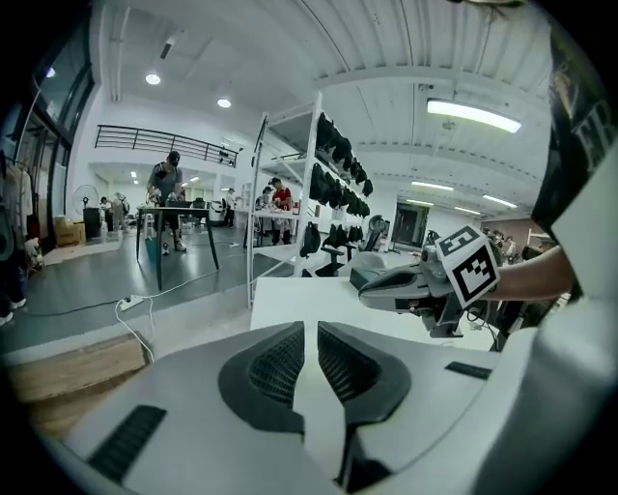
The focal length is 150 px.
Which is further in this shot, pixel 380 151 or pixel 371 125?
pixel 380 151

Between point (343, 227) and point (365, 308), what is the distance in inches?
50.32

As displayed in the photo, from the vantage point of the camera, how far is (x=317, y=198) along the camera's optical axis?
1.024m

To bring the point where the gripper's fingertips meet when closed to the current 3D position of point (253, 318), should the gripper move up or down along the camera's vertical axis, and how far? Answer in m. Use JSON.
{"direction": "down", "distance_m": 0.131}

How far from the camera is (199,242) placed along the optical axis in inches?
104.29

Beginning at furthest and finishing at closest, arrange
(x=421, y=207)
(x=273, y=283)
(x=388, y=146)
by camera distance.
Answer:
(x=421, y=207) > (x=388, y=146) > (x=273, y=283)

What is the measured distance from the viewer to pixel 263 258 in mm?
2279

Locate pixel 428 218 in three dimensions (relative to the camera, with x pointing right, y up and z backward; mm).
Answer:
(4212, 1134, -4486)

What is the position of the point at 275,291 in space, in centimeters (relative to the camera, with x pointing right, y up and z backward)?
(-13.5, -15.0, -50.9)

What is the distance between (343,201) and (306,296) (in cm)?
121.2

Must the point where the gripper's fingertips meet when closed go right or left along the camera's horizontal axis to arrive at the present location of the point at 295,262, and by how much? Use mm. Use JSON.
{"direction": "left", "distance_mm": 131}

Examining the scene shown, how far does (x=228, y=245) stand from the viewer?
108.12 inches

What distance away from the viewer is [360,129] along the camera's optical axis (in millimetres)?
2277

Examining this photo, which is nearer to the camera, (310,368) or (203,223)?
(310,368)

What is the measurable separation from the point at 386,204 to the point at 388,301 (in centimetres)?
553.7

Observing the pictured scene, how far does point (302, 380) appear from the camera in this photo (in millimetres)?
210

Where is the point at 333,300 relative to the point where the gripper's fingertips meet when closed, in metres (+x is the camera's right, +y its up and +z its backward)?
(0.065, -0.125, -0.390)

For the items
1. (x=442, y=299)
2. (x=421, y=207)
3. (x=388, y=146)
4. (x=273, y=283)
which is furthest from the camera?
(x=421, y=207)

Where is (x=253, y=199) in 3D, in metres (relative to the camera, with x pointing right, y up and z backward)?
(-0.538, 0.456, -1.232)

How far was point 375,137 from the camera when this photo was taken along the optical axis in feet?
8.064

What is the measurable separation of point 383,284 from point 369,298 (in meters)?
0.062

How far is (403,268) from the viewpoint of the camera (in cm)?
23.3

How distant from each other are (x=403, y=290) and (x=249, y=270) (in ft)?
4.649

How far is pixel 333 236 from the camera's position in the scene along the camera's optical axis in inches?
53.59

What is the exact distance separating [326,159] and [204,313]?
193.5cm

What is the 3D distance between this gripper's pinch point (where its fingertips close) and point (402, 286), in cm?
14.1

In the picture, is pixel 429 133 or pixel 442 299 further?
pixel 429 133
